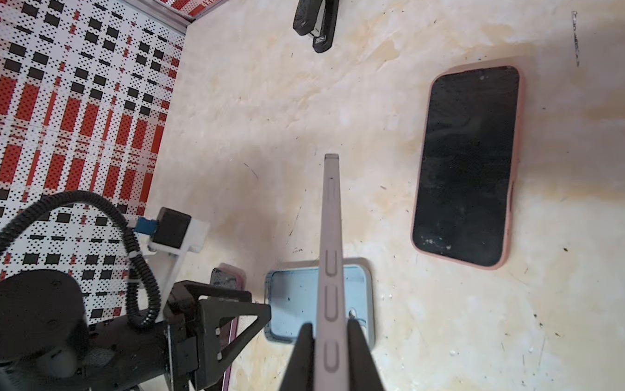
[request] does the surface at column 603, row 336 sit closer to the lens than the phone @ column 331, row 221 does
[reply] no
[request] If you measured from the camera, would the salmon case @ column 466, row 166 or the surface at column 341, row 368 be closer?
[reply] the surface at column 341, row 368
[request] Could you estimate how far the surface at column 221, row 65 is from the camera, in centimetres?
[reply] 59.0 cm
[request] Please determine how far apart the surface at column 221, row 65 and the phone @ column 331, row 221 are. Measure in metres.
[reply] 0.562 m
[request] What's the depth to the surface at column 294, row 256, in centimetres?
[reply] 37.6 cm
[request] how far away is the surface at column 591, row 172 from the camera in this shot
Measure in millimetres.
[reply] 198 mm
